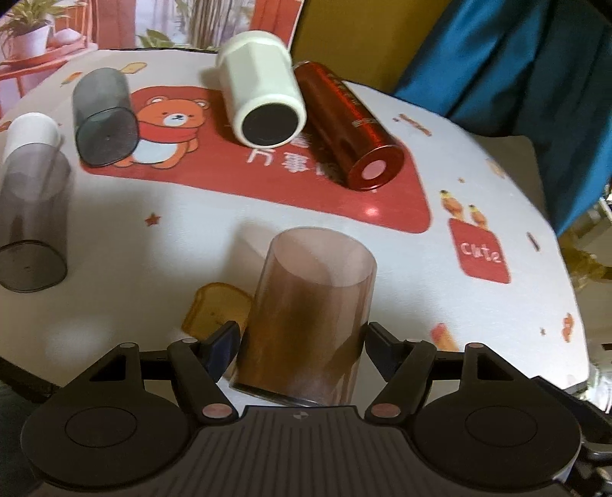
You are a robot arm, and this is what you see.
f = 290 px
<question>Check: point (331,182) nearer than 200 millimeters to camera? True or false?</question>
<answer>false</answer>
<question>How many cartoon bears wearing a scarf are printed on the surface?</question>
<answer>There is one cartoon bear wearing a scarf.</answer>
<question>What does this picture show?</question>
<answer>A black gripper is reaching around a see-through brownish cup on a white surface with cartoon prints, with other cups and containers behind it.</answer>
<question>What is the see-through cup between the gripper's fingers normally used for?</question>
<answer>Holding drinks</answer>
